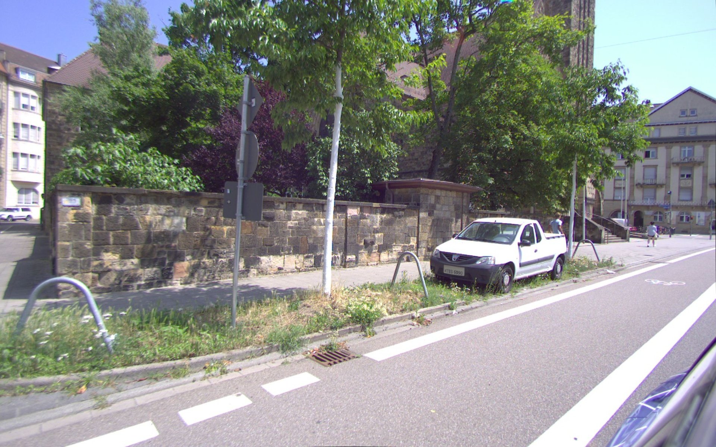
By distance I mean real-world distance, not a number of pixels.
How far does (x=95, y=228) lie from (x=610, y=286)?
35.4 ft

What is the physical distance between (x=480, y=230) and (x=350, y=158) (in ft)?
21.5

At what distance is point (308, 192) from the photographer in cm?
1305

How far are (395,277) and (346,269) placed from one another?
1.62m

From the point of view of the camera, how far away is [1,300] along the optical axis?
597 cm

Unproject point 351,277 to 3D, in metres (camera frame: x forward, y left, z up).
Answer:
(8.47, 0.05, -1.28)

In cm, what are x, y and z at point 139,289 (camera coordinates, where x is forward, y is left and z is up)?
(686, 396, -125)

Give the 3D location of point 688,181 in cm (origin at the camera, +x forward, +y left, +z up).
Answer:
(6274, -5685, 622)

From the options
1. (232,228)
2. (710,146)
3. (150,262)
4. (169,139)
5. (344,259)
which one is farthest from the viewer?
(710,146)

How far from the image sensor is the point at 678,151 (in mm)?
63321

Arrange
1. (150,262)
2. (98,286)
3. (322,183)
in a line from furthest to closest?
1. (322,183)
2. (150,262)
3. (98,286)

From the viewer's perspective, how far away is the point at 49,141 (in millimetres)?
24095

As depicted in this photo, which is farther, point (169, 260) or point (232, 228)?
point (232, 228)

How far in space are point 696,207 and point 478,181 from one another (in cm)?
7040

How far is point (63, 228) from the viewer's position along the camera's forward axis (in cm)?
613

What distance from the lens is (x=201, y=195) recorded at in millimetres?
13197

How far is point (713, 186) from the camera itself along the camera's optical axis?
61.4 metres

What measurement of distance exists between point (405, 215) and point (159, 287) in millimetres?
7201

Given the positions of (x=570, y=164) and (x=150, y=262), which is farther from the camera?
(x=570, y=164)

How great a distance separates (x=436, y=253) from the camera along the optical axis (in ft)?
27.8

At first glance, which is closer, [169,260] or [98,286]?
[98,286]

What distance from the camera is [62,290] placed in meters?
6.20

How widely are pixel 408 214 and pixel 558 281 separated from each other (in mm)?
4555
